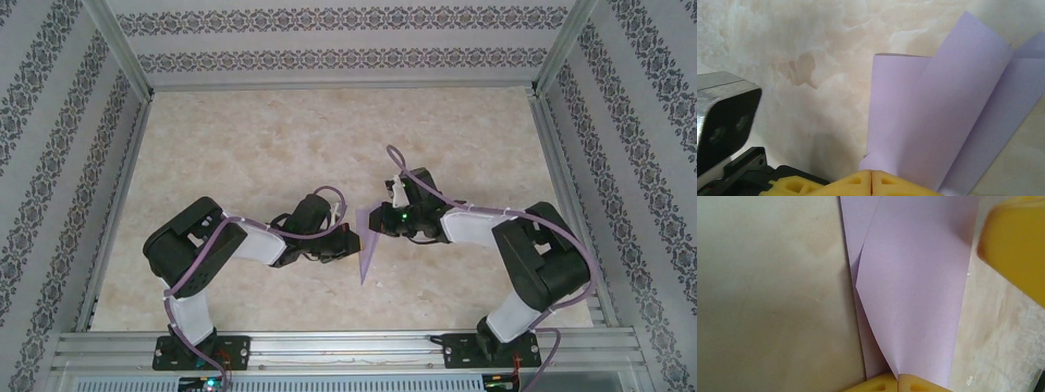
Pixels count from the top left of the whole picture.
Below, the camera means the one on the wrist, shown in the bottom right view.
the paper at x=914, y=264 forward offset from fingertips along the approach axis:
15 millimetres
